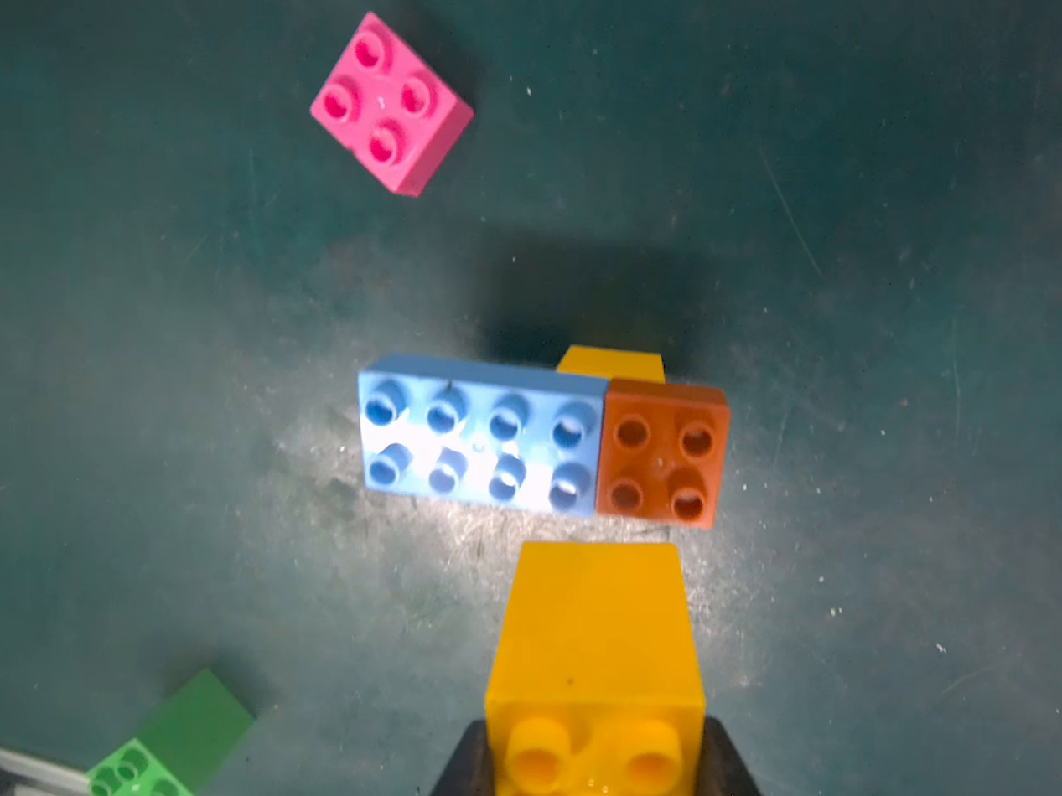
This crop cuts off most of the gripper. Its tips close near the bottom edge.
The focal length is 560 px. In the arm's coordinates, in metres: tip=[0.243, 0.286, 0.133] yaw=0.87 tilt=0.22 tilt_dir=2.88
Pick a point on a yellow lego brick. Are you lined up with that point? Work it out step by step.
Yellow lego brick: pixel (594, 679)
Going straight down, the gripper lands at: (582, 757)
Gap right in the picture ≈ 0.002 m
Gap up in the picture ≈ 0.020 m
Picture right, in the arm's axes = (cos(yaw), sin(yaw)) = (cos(0.87), sin(0.87)) = (0.645, 0.764)
Picture up, in the arm's axes = (-sin(yaw), cos(yaw)) = (-0.764, 0.645)
Move = gap right × picture right + gap up × picture up = 0.002 × (0.645, 0.764) + 0.020 × (-0.764, 0.645) = (-0.014, 0.014) m
New position = tip + move = (0.243, 0.286) + (-0.014, 0.014) = (0.229, 0.300) m
Length of the move = √((-0.014)² + 0.014²) = 0.01980 m
Lined up (within 0.02 m)? 0.01980 < 0.02, so yes
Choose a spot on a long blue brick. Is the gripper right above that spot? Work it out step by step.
Long blue brick: pixel (479, 432)
Going straight down, the gripper lands at: (582, 757)
Gap right in the picture ≈ -0.033 m
Gap up in the picture ≈ 0.036 m
Picture right, in the arm's axes = (cos(yaw), sin(yaw)) = (cos(0.87), sin(0.87)) = (0.645, 0.764)
Picture up, in the arm's axes = (-sin(yaw), cos(yaw)) = (-0.764, 0.645)
Move = gap right × picture right + gap up × picture up = -0.033 × (0.645, 0.764) + 0.036 × (-0.764, 0.645) = (-0.049, -0.002) m
New position = tip + move = (0.243, 0.286) + (-0.049, -0.002) = (0.194, 0.284) m
Length of the move = √((-0.049)² + (-0.002)²) = 0.049 m
Lined up (within 0.02 m)? 0.049 ≥ 0.02, so no
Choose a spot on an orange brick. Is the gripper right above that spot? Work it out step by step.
Orange brick: pixel (664, 460)
Going straight down, the gripper lands at: (582, 757)
Gap right in the picture ≈ 0.015 m
Gap up in the picture ≈ 0.030 m
Picture right, in the arm's axes = (cos(yaw), sin(yaw)) = (cos(0.87), sin(0.87)) = (0.645, 0.764)
Picture up, in the arm's axes = (-sin(yaw), cos(yaw)) = (-0.764, 0.645)
Move = gap right × picture right + gap up × picture up = 0.015 × (0.645, 0.764) + 0.030 × (-0.764, 0.645) = (-0.013, 0.031) m
New position = tip + move = (0.243, 0.286) + (-0.013, 0.031) = (0.230, 0.317) m
Length of the move = √((-0.013)² + 0.031²) = 0.034 m
Lined up (within 0.02 m)? 0.034 ≥ 0.02, so no
